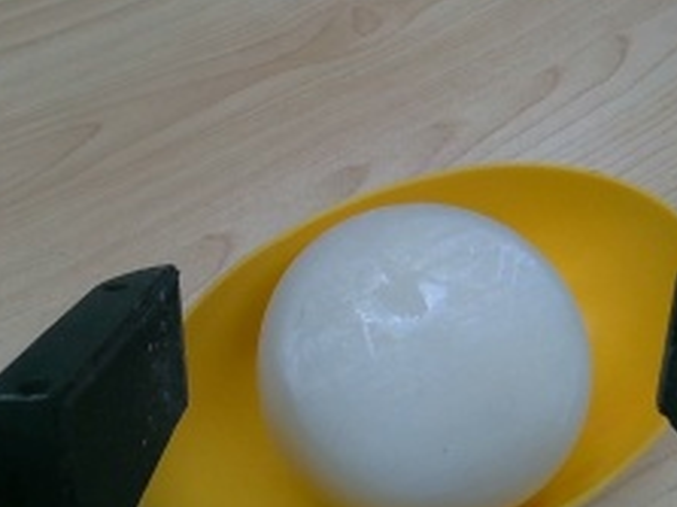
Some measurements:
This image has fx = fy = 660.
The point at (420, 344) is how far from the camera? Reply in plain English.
Looking through the camera, the point at (420, 344) is about 11.7cm away.
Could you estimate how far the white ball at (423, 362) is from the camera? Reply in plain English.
The depth of the white ball at (423, 362) is 11.5cm.
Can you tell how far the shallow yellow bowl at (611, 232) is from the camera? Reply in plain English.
The shallow yellow bowl at (611, 232) has a depth from the camera of 15.2cm.
